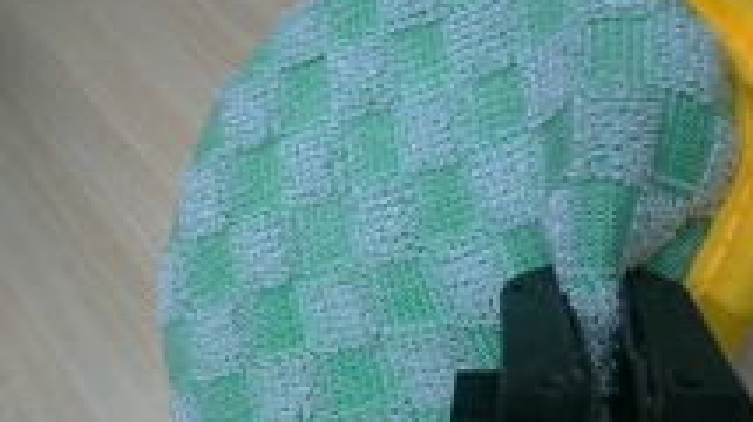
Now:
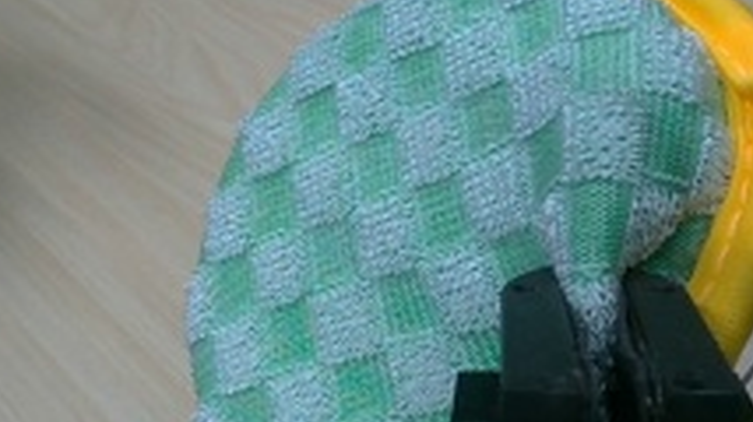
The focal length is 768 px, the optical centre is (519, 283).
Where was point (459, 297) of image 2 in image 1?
moved
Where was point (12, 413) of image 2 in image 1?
out of view
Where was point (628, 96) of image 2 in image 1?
moved
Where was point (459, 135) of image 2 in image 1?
moved
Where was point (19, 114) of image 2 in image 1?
out of view
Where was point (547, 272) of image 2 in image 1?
moved
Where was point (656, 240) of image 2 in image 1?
moved
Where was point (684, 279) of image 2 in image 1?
moved
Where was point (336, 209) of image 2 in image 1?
moved
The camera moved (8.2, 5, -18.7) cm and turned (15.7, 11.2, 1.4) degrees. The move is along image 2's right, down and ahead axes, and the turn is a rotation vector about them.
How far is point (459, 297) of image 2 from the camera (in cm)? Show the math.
Same point in image 1: it moved, so can't triangulate
Estimated depth ≈ 11.6 cm
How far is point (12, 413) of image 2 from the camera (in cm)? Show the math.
Same point in image 1: out of view, so can't triangulate
Estimated depth ≈ 30.2 cm
